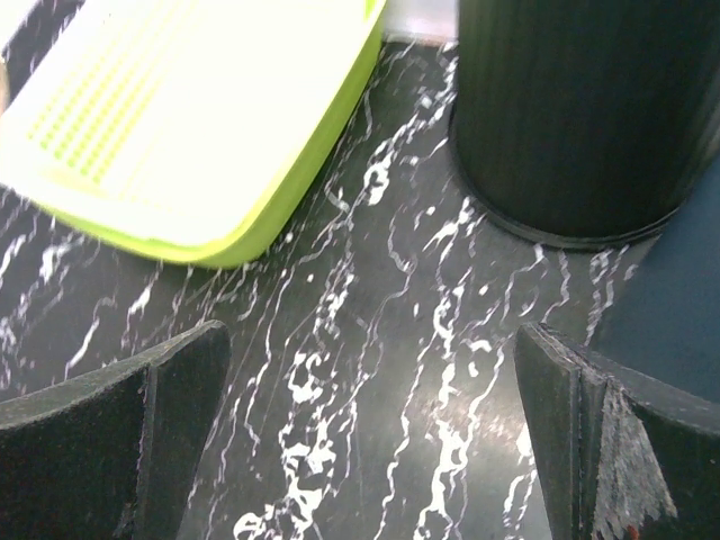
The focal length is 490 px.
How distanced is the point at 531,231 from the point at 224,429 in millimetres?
308

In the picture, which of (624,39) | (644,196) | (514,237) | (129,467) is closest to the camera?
(129,467)

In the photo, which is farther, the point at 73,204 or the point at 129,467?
the point at 73,204

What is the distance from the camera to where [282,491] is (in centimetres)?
38.5

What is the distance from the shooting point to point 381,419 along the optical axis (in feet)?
1.272

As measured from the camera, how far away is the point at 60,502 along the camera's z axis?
0.246 feet

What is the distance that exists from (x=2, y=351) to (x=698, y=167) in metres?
0.634

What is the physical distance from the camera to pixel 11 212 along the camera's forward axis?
1.858ft

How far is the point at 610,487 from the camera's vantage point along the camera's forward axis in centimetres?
8.4

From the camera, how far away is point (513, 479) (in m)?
0.348

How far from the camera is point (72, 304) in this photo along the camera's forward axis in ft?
1.640

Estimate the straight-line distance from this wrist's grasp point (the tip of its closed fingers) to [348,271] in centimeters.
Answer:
29.4

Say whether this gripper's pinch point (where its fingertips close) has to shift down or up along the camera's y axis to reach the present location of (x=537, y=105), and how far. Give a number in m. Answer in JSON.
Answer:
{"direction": "up", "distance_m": 0.119}

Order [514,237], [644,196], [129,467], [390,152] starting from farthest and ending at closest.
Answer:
[390,152], [514,237], [644,196], [129,467]

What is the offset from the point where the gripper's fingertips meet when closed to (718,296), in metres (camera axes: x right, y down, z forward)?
(0.117, -0.010, 0.005)

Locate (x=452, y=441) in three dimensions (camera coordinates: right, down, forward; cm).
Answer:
(7.2, 13.2, 36.8)

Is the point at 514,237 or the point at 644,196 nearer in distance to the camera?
the point at 644,196

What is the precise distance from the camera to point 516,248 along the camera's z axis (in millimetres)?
413

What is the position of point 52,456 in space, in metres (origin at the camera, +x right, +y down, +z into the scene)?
(-0.044, 0.027, 0.073)

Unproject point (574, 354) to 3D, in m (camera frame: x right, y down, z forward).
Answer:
(0.049, 0.019, 0.107)

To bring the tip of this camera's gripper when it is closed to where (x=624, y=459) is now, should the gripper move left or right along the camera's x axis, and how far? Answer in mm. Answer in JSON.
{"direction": "right", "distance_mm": 42}

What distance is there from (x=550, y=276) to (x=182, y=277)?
0.340m

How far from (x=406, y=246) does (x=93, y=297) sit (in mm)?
312

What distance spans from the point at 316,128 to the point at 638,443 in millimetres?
380

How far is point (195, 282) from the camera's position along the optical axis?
18.75 inches

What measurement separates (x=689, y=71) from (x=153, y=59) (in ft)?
1.678

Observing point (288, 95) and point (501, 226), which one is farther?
point (288, 95)
